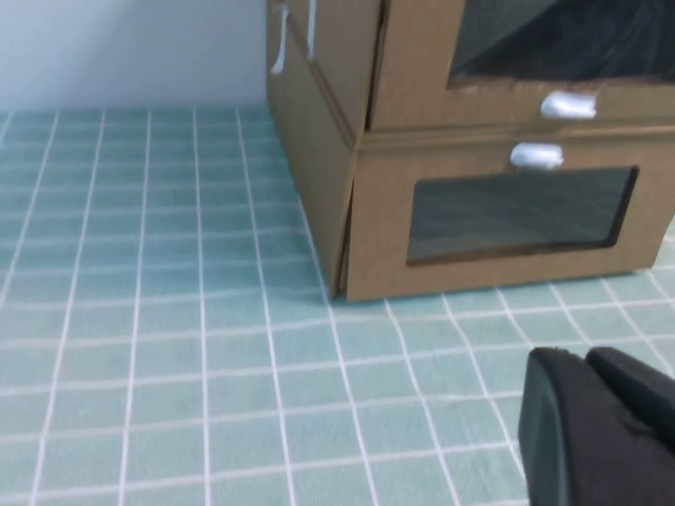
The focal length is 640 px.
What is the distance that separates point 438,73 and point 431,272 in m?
0.166

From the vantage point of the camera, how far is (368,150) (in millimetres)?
419

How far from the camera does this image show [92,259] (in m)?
0.533

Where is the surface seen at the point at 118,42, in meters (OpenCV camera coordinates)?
(-0.234, -0.236, 0.705)

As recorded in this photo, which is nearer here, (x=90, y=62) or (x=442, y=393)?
(x=442, y=393)

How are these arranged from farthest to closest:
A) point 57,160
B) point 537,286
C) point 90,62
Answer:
1. point 90,62
2. point 57,160
3. point 537,286

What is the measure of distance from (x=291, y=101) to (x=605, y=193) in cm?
29.4

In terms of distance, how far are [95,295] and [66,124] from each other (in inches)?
11.41

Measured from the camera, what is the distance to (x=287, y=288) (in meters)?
0.520

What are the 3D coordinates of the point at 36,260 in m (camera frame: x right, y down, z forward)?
(-0.242, 0.001, 0.527)

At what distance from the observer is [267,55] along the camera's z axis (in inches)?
29.06

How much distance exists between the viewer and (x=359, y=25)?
15.41 inches

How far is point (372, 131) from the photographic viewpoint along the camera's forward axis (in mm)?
411

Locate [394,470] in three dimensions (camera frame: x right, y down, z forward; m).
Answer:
(0.038, 0.131, 0.397)

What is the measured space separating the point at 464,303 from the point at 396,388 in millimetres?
111

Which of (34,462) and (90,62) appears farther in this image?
(90,62)

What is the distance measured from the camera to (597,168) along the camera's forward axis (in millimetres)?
485

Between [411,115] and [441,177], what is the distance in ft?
0.191

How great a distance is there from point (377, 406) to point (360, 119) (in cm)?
19.0

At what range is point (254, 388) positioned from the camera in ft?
1.440

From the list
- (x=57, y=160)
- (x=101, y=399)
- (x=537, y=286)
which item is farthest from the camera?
(x=57, y=160)

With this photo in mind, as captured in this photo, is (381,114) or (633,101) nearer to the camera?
(381,114)

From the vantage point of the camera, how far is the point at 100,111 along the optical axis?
0.734m
